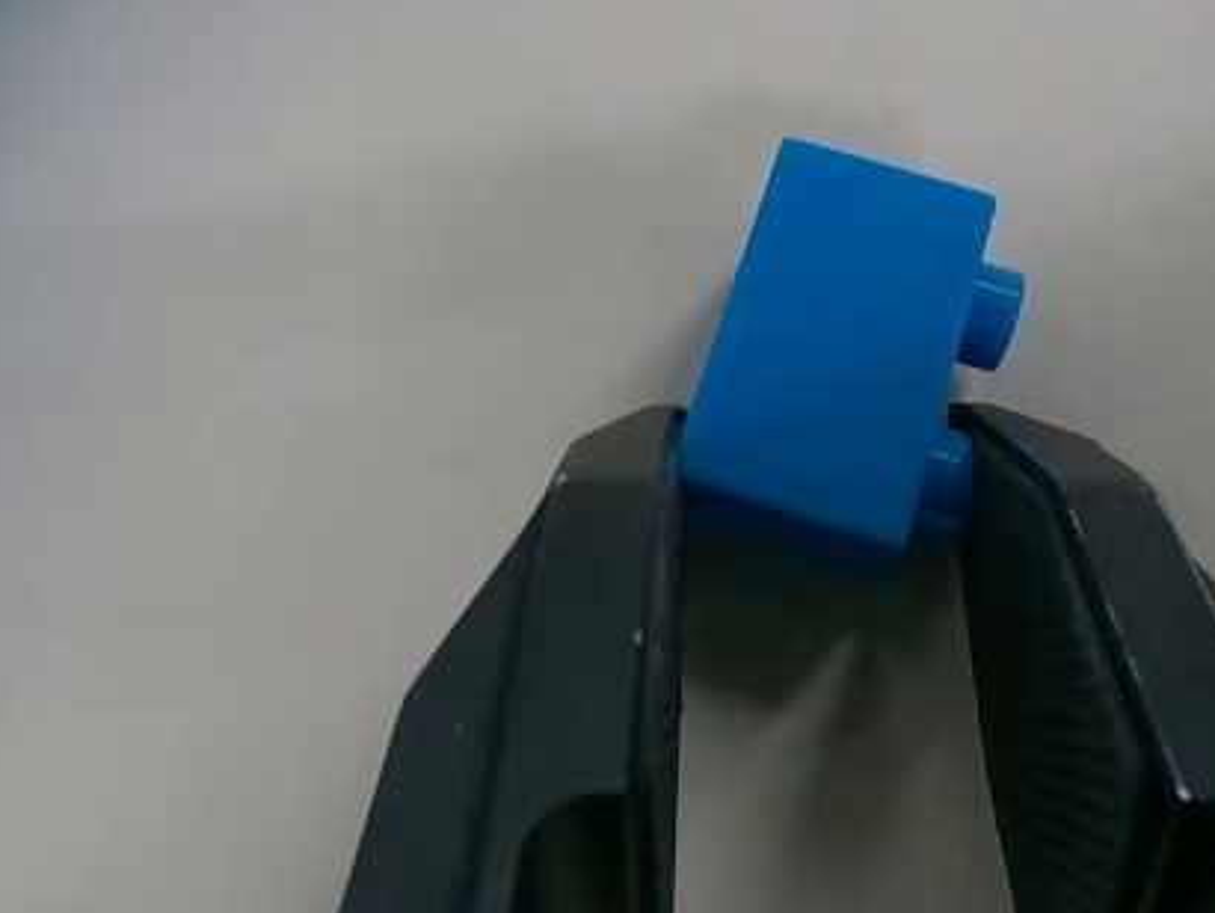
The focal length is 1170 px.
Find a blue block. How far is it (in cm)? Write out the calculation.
Pixel: (834, 348)
Endpoints: (796, 547), (912, 173)
Size in pixels = sqrt((912 - 796)**2 + (547 - 173)**2) = 392 px
Real size ~ 3.2 cm
Distance from the camera = focal length * real size / size in pixels = 1170 * 3.2 / 392 = 9.6 cm
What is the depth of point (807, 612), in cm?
10.0
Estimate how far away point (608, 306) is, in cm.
11.5
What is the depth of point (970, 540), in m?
0.089
